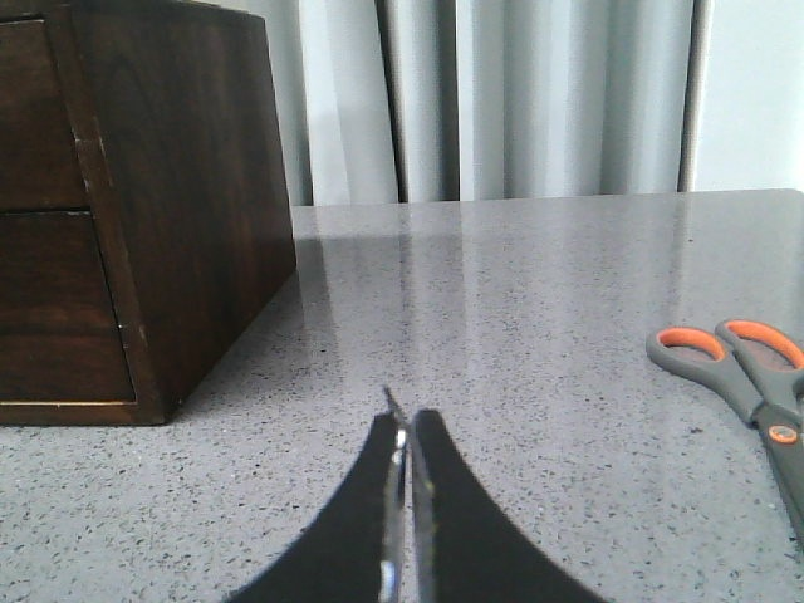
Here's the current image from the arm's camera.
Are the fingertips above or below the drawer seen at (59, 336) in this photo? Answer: Below
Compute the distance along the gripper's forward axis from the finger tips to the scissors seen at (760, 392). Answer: ~161 mm
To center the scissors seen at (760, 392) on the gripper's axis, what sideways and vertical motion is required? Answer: 172 mm to the right, 81 mm down
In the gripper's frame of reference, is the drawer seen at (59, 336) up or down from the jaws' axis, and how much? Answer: 56 mm down
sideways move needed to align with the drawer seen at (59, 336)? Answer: 166 mm to the left
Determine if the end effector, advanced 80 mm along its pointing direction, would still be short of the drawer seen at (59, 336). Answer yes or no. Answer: Yes
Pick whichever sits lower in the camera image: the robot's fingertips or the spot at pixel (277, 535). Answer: The spot at pixel (277, 535)
